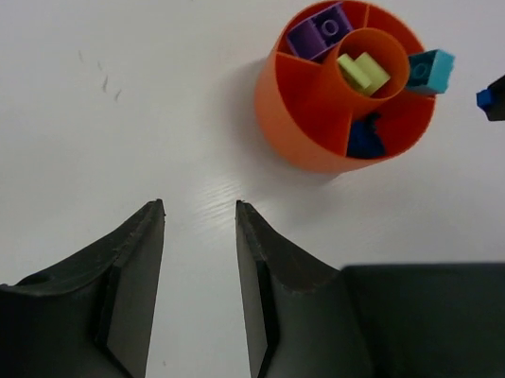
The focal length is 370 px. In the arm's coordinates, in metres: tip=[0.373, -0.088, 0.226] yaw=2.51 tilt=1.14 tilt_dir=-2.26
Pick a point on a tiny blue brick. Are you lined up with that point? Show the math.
Tiny blue brick: pixel (430, 66)
Going straight down, the gripper lands at: (180, 241)
Offset right in the picture ≈ 0.196 m
Offset up in the picture ≈ 0.131 m
Picture right, in the arm's axes = (cos(yaw), sin(yaw)) = (cos(2.51), sin(2.51)) = (-0.807, 0.590)
Picture up, in the arm's axes = (-sin(yaw), cos(yaw)) = (-0.590, -0.807)
Move = offset right × picture right + offset up × picture up = 0.196 × (-0.807, 0.590) + 0.131 × (-0.590, -0.807) = (-0.235, 0.010) m
Target = tip + move = (0.373, -0.088) + (-0.235, 0.010) = (0.138, -0.078) m
Length of the move = √((-0.235)² + 0.010²) = 0.235 m
Lined up (within 0.02 m)? 0.235 ≥ 0.02, so no
